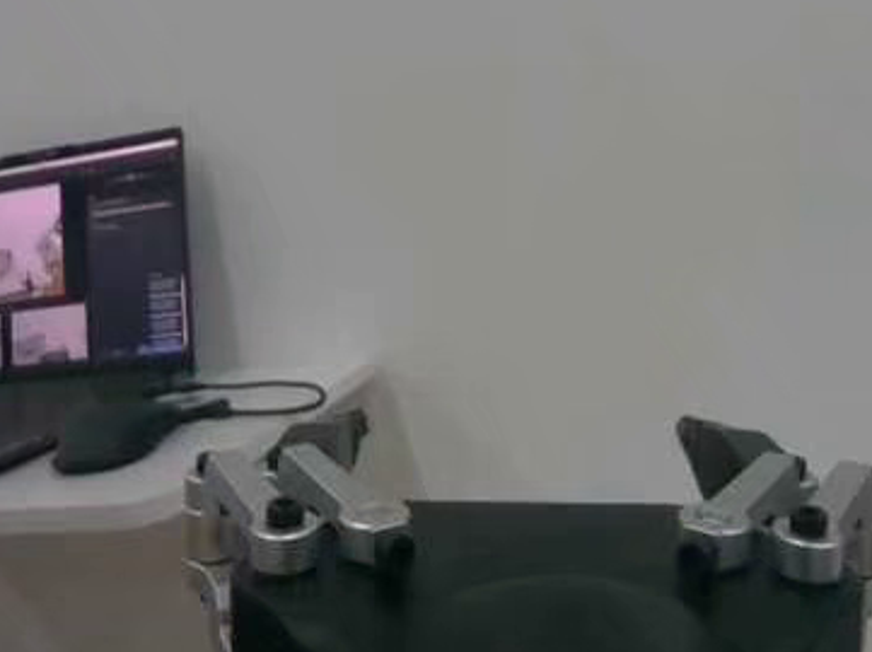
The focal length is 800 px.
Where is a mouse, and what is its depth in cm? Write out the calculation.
Pixel: (112, 433)
Endpoints: (59, 448), (228, 406)
Span in the image = sqrt((228 - 59)^2 + (448 - 406)^2) = 174 px
True span ≈ 13.1 cm
Distance from the camera = focal length * true span / span in the image = 800 * 13.1 / 174 = 60.2 cm
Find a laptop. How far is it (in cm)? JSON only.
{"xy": [51, 307], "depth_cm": 85.6}
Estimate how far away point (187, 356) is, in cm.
80.8
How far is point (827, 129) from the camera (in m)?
0.695
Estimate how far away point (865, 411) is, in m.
0.695
